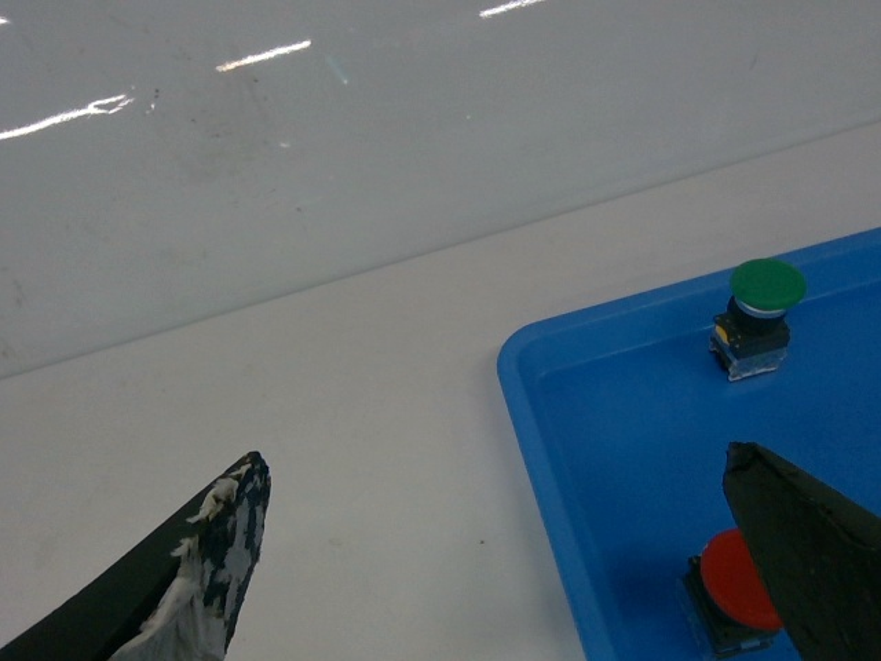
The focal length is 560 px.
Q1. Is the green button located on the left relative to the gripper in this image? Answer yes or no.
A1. no

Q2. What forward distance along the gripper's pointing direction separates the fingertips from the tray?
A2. 21.0 cm

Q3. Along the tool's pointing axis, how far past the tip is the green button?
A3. 20.8 cm

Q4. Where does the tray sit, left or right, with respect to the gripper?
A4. right

